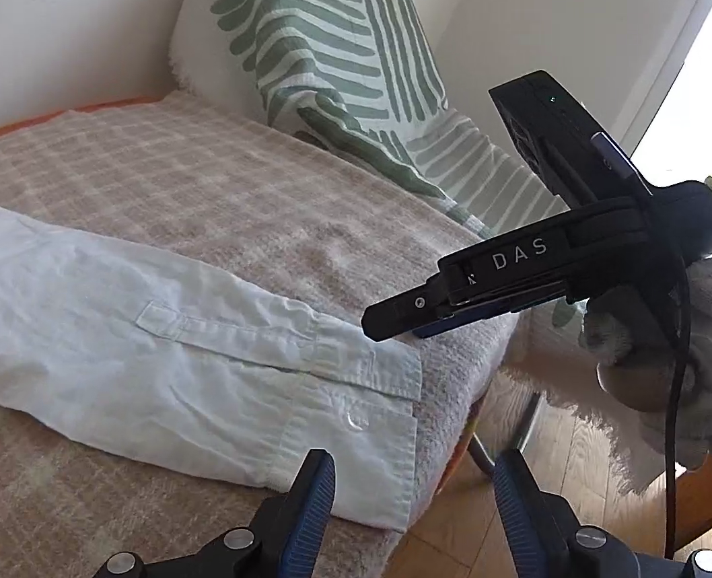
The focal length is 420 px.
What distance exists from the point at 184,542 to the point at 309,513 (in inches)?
2.75

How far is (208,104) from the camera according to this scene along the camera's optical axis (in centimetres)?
53.9

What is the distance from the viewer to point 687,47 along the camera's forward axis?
1019 mm

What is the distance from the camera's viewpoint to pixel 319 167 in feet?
1.399

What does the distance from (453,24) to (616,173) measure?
1.393m

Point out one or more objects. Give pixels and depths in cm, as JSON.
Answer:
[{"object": "green-and-white striped pillow", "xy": [315, 32], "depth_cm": 59.8}]

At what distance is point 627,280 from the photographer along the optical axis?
0.160m

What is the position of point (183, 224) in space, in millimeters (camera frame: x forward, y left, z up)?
(270, 121, 48)

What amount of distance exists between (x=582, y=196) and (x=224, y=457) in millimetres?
185

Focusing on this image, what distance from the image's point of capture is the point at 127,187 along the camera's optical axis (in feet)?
0.964

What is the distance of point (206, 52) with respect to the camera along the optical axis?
0.562m

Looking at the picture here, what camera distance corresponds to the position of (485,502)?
57.7 cm

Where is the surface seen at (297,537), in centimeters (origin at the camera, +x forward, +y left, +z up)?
(7.5, 1.4, -5.1)

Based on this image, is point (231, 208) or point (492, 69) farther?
point (492, 69)

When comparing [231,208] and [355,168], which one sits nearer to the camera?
[231,208]

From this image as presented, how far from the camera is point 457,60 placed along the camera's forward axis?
126.5 cm

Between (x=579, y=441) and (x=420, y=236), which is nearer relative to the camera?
(x=420, y=236)

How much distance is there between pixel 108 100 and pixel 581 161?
0.719 metres
